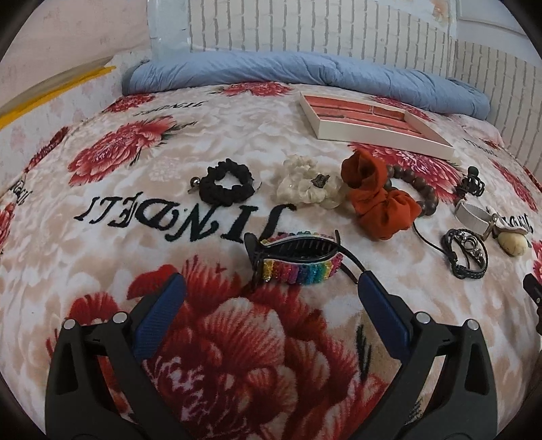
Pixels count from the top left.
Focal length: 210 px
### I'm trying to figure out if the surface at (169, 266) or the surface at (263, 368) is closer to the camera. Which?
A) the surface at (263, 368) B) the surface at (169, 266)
A

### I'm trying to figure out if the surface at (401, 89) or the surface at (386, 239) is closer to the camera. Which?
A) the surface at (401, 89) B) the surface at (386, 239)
B

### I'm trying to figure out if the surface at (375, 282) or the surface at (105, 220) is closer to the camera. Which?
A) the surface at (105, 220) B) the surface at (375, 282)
B

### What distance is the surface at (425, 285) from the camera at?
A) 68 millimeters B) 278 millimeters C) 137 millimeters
C

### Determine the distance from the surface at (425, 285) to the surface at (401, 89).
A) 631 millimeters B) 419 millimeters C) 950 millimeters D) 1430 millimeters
C

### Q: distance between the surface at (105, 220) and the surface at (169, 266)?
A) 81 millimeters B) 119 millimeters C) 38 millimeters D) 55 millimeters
B

